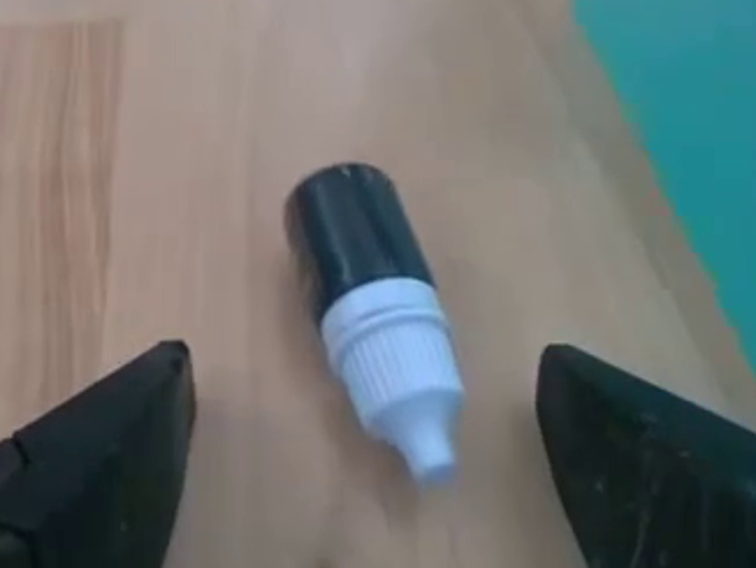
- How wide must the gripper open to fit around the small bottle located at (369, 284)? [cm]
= 1.6
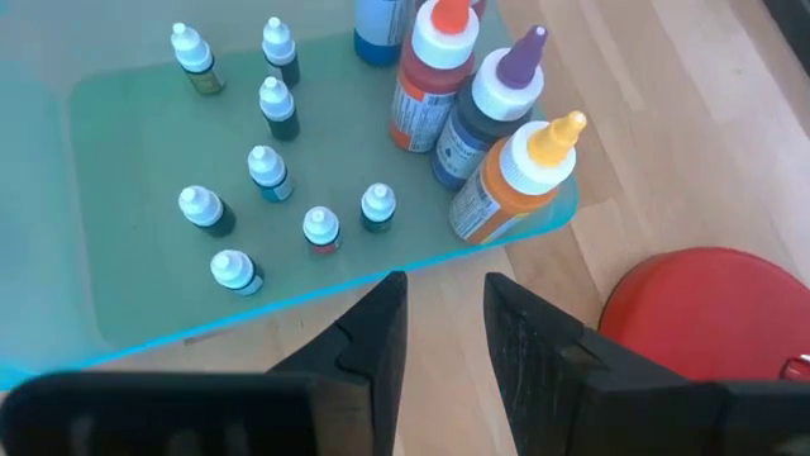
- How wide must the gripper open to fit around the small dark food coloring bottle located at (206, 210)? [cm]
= 1.7
